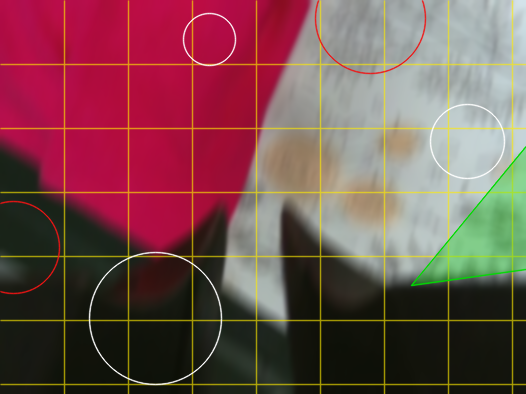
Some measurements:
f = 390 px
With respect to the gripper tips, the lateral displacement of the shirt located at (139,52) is 60 millimeters to the left.
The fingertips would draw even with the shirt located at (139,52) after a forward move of 91 millimeters.
